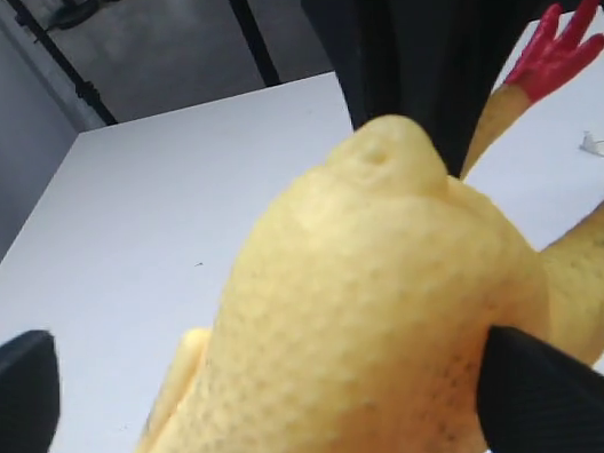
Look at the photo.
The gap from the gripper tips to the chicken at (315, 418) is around 3.0 centimeters.
